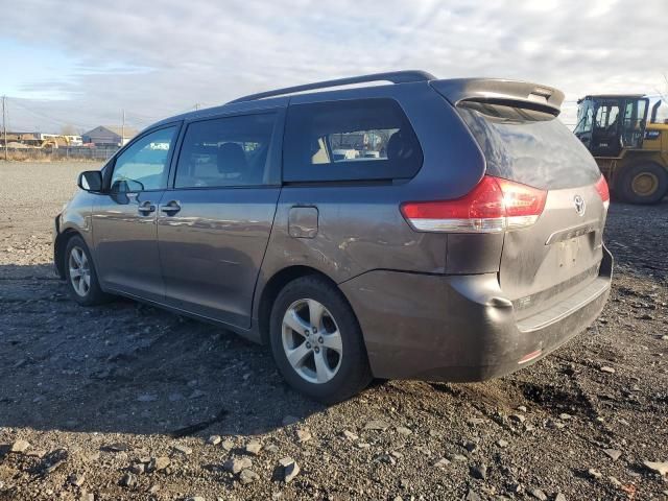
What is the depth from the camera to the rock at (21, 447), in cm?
297.3
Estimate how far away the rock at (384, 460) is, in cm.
287.4
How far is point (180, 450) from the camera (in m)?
2.994
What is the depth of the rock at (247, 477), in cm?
274.0
